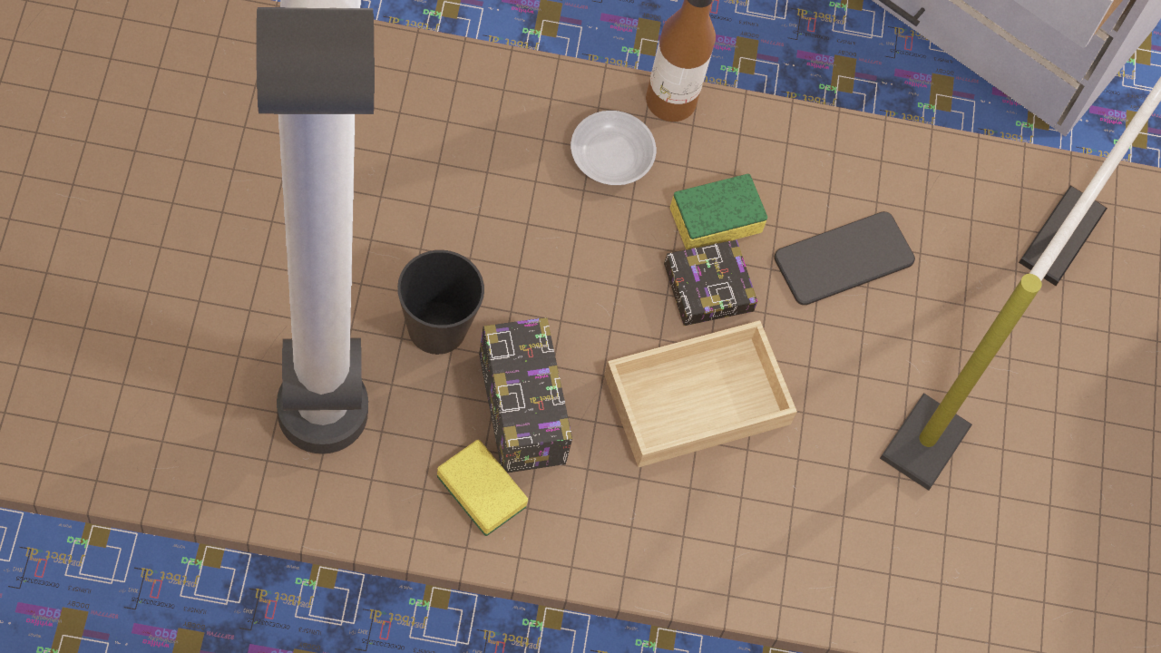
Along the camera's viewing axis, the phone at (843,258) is 2.4 m out.
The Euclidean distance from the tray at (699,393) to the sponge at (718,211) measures 0.2 m.
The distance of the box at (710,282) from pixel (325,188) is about 0.8 m.
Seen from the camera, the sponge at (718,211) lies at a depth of 2.4 m.
